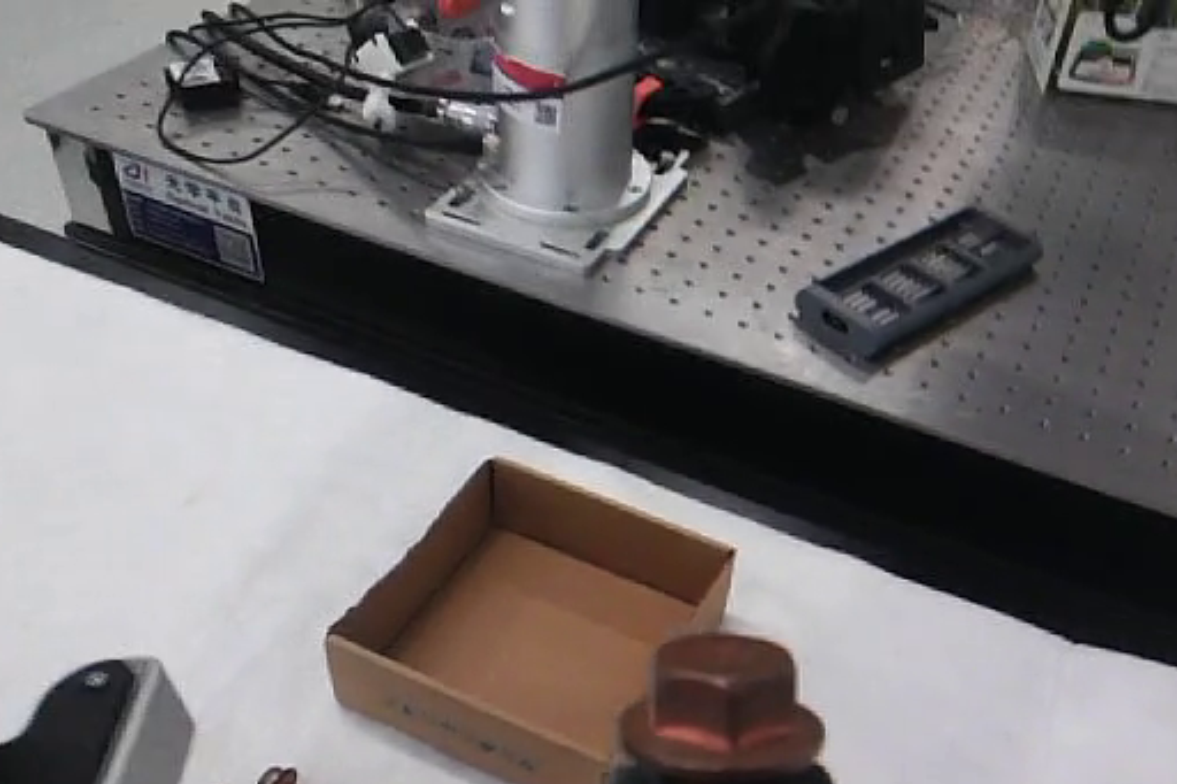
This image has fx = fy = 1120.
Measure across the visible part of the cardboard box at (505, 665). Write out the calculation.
Physical size ≈ 16.2 cm
Edge pixels: (460, 762), (588, 492)
Size in the image = √((588 − 460)² + (762 − 492)²) = 299 px
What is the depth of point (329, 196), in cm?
78.7
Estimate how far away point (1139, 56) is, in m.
0.984
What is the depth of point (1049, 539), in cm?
68.4
